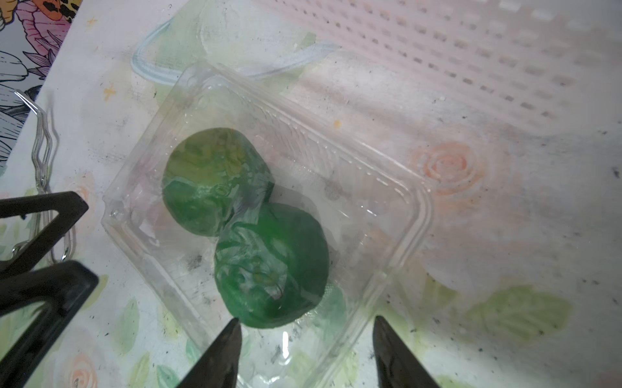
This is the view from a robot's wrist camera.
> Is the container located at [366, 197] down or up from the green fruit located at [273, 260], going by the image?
up
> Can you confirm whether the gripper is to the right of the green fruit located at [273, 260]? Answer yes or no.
yes
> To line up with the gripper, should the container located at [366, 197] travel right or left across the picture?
left
